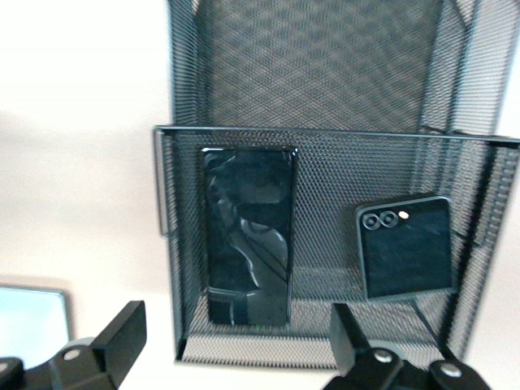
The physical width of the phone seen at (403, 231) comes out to 7 centimetres.
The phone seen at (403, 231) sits 25 centimetres from the camera.
